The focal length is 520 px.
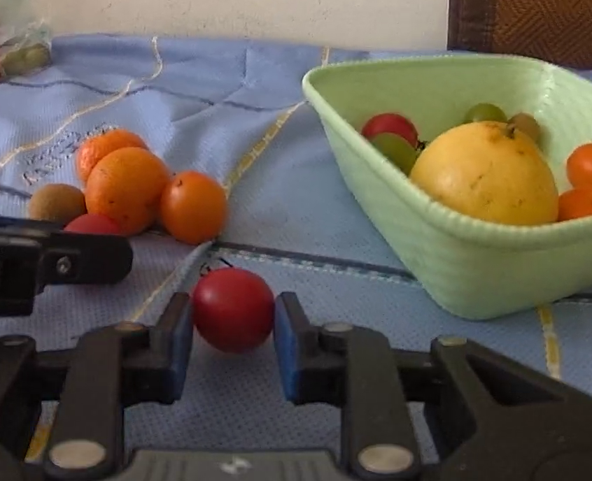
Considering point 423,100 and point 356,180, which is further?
point 423,100

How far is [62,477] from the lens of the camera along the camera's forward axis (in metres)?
0.053

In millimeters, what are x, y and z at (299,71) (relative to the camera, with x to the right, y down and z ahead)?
(4, -137, 411)

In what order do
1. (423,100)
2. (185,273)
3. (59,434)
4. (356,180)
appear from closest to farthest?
(59,434) → (185,273) → (356,180) → (423,100)

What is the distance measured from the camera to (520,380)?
80mm

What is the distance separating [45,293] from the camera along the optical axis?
20.2 cm

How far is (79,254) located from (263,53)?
1.035ft

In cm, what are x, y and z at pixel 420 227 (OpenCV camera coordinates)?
(4.2, -0.4, 17.5)

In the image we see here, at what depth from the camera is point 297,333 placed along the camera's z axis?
109mm

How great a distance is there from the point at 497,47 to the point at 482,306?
0.899ft

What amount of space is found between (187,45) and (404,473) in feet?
1.454

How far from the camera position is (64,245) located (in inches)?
5.74

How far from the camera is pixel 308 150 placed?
305 mm

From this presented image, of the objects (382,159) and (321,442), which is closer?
(321,442)

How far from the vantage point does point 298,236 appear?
237 mm

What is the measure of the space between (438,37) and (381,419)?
15.51 inches

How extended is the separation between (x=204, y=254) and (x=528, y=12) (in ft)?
1.015

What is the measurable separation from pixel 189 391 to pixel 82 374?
0.094 m

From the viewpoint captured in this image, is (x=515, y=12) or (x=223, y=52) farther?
(x=223, y=52)

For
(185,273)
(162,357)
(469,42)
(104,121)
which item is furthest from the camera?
(469,42)

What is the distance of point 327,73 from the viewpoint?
0.273m

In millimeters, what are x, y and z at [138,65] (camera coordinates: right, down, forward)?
(-144, -162, 450)

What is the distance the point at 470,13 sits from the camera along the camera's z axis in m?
0.365
